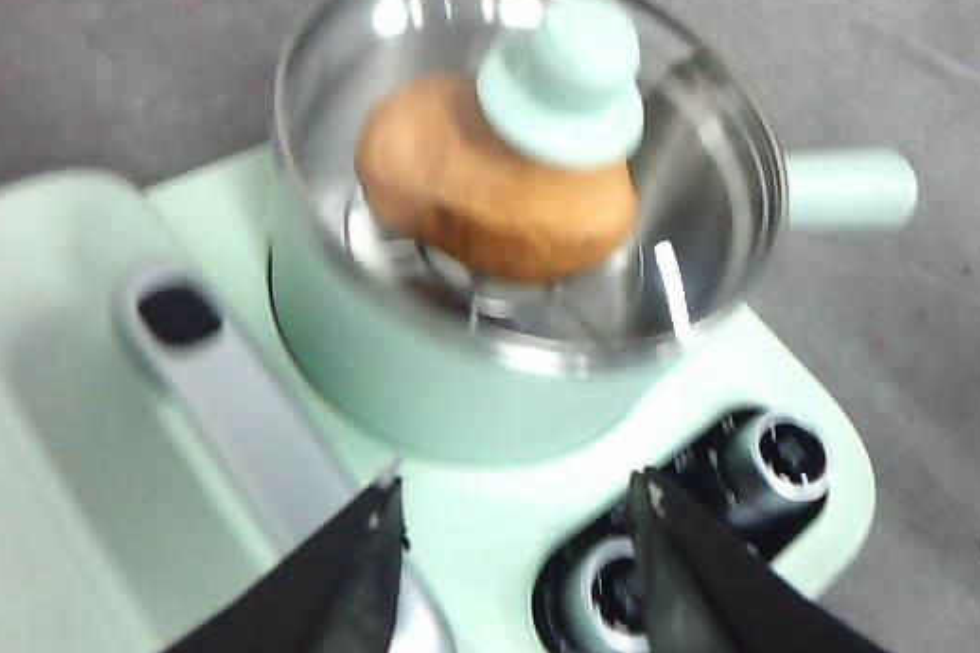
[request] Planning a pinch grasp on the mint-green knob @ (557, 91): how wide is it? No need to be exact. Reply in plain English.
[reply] To grasp the mint-green knob @ (557, 91), the gripper must open about 2 inches.
